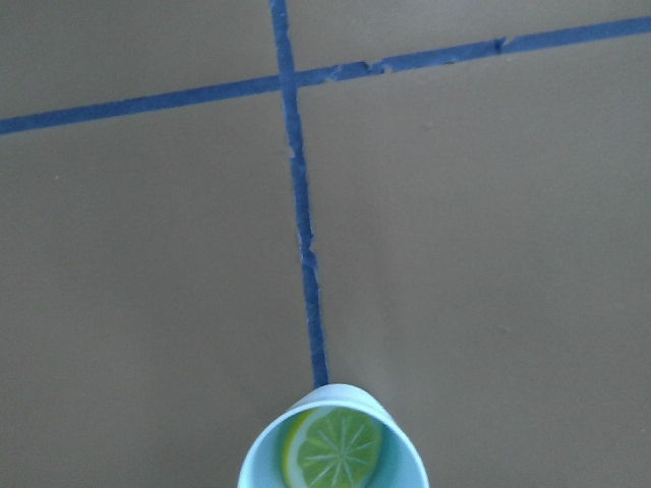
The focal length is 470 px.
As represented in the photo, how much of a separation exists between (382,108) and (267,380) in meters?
0.176

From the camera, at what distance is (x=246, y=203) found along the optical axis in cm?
28.5

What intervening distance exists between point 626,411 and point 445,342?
106 millimetres

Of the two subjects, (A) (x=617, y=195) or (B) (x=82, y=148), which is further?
(B) (x=82, y=148)

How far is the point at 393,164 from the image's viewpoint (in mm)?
281

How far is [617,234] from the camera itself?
0.883 feet

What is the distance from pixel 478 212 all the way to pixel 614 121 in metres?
0.096

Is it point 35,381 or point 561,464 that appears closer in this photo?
point 561,464

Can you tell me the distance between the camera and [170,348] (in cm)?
28.2

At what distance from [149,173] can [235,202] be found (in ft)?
0.189

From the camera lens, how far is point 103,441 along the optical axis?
281 mm

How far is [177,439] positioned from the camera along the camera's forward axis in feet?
0.913

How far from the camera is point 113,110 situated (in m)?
0.295

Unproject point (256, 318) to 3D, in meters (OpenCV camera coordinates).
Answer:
(-0.042, 0.045, 0.280)

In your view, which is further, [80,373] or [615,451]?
[80,373]

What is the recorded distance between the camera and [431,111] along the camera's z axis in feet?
0.922

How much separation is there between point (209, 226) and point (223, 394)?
10.1cm

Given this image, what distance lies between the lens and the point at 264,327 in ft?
0.915

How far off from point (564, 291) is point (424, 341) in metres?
0.084

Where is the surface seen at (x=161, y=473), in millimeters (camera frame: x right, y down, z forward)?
(-98, 137, 277)

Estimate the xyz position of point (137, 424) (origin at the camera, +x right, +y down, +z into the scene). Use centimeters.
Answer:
(-11.3, 10.9, 28.0)
